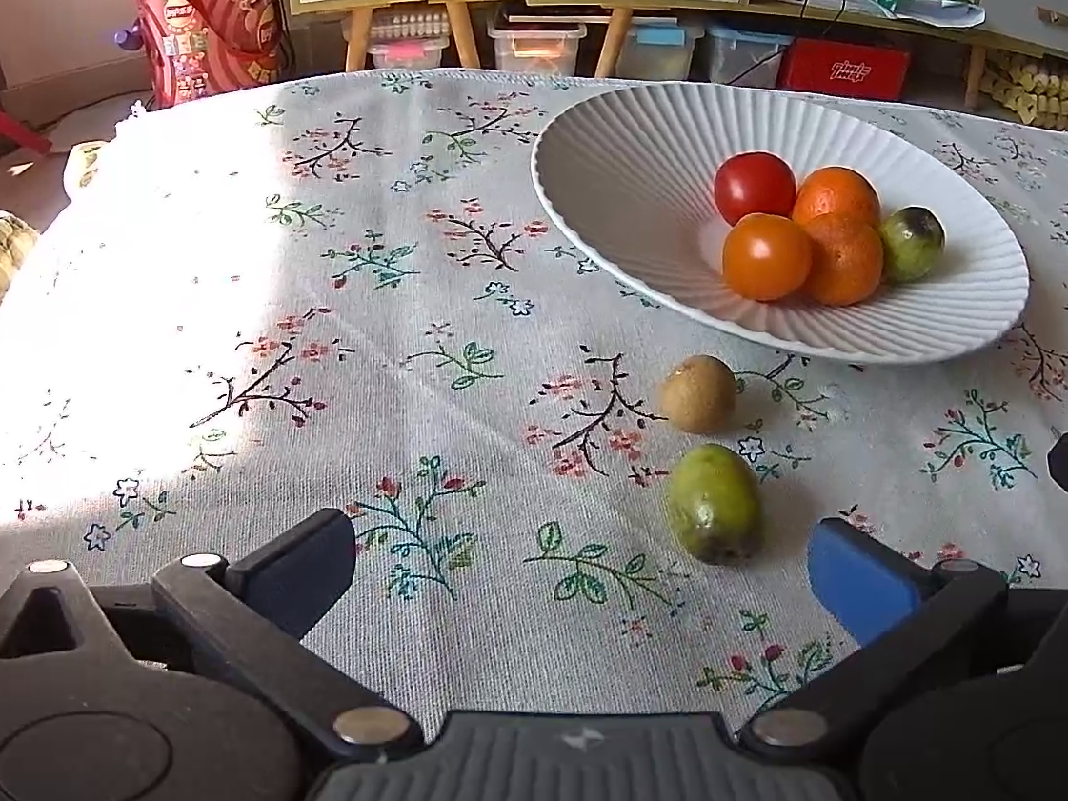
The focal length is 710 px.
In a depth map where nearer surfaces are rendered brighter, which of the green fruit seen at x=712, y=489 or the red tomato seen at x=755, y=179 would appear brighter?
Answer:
the green fruit
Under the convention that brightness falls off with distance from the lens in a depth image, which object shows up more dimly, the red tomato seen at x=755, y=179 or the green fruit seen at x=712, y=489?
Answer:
the red tomato
